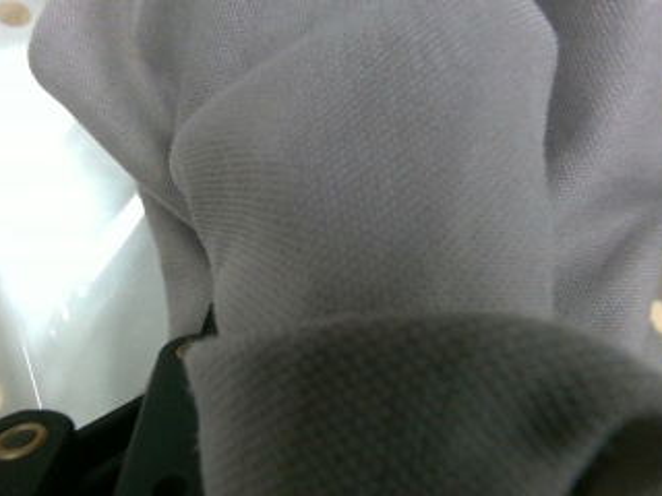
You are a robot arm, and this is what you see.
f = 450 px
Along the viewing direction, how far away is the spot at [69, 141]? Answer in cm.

It's roughly 13.0 centimeters from the lens.

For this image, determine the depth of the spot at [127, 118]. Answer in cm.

Approximately 8.7 centimeters.

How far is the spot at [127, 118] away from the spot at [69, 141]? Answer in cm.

I get 5.8 centimeters.

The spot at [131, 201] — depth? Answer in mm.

Estimated at 127 millimeters.

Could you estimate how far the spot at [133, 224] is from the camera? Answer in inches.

4.9 inches, roughly.

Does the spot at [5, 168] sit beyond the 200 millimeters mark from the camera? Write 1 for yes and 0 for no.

0

